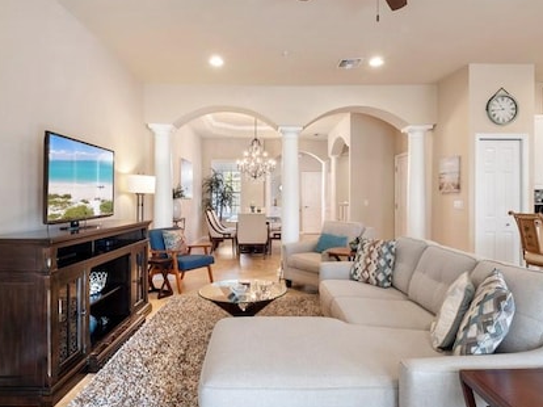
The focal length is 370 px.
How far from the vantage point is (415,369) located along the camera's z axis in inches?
54.2

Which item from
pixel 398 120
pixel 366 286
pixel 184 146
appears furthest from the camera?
pixel 184 146

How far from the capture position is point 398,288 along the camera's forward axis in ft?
10.3

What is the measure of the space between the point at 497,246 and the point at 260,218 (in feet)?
14.0

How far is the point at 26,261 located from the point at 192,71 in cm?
347

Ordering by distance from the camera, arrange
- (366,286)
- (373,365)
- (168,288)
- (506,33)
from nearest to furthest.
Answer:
(373,365) < (366,286) < (506,33) < (168,288)

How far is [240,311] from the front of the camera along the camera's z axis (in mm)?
2873

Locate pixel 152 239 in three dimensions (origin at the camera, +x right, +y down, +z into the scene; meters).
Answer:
(-1.49, 0.46, 4.65)

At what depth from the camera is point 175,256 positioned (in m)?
4.67

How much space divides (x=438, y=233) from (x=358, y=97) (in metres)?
2.37

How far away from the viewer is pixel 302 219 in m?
11.9

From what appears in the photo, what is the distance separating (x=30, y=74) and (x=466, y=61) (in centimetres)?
470

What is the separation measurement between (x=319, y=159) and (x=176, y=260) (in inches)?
280

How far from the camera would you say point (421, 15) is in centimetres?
344

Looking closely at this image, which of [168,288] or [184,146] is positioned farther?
[184,146]

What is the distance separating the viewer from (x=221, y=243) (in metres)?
10.1

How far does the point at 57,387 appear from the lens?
7.40ft

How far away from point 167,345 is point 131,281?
800mm

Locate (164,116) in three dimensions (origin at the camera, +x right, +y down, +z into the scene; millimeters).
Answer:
(-1592, -1299, 5524)

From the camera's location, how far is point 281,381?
1.52 meters

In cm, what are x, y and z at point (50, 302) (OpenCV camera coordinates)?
(-132, 59, 221)

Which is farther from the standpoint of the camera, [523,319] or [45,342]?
[45,342]

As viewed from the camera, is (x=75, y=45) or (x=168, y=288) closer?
(x=75, y=45)
